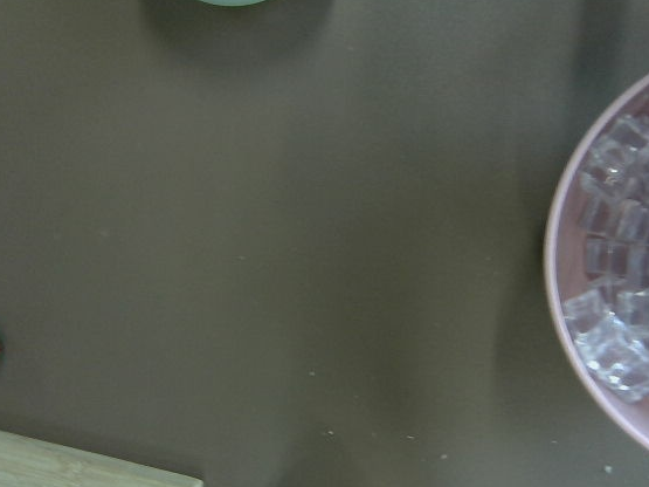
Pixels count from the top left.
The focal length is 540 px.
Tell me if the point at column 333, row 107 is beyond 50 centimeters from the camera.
No.
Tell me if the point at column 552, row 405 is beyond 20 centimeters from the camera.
Yes.
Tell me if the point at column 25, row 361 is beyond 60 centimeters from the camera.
No.
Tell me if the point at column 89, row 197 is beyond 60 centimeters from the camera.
No.
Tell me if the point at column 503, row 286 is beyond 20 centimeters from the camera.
Yes.
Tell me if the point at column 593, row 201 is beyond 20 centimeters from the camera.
Yes.
